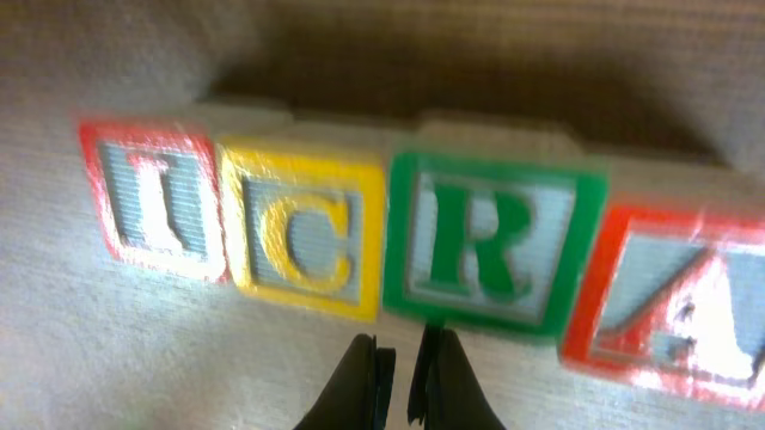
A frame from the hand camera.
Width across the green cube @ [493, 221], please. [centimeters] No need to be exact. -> 3 cm
